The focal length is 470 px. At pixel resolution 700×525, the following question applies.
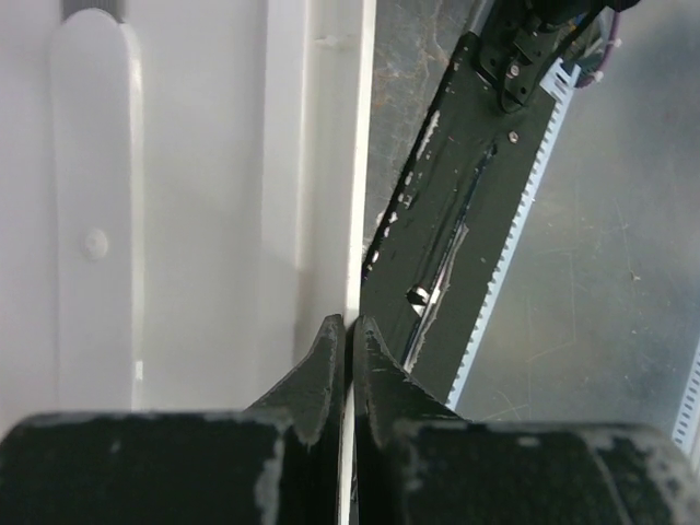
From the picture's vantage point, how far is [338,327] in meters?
0.12

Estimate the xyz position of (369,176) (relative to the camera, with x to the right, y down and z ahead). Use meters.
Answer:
(0.014, -0.063, 0.347)

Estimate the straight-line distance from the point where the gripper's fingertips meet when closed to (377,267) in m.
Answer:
0.21

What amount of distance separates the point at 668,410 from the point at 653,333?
0.10 meters

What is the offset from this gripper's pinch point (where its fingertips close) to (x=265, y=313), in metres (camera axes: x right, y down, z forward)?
(-0.028, -0.003, 0.005)

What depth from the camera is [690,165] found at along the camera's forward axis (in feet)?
1.80

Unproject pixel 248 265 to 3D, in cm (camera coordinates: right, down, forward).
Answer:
(-3.2, 0.1, 15.1)

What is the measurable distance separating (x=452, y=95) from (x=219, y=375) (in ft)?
0.99

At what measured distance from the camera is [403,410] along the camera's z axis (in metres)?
0.07

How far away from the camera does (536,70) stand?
1.344 ft

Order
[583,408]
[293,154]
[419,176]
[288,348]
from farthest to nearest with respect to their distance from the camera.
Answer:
[583,408] > [419,176] > [288,348] > [293,154]

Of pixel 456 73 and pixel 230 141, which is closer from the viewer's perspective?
pixel 230 141

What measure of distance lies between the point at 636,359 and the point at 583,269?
5.53 inches

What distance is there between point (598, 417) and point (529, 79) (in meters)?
0.35

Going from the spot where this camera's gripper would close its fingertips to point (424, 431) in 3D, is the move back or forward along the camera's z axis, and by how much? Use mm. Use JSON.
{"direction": "back", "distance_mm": 116}

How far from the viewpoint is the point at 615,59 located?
1.564 ft

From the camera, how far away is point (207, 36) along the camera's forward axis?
13.6 cm

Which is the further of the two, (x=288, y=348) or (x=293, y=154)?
(x=288, y=348)

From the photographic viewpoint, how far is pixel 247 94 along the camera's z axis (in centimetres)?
13.5

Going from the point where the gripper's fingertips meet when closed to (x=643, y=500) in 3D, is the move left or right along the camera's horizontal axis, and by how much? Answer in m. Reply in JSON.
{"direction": "right", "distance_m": 0.019}

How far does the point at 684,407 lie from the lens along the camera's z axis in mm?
568

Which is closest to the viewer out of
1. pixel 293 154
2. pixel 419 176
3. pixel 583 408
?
pixel 293 154

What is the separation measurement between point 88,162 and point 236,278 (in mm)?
64

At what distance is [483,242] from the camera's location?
0.40 m

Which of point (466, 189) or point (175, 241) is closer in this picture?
point (175, 241)

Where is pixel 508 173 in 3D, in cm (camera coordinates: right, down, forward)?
(13.7, -7.8, 40.9)

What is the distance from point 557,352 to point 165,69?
1.395ft
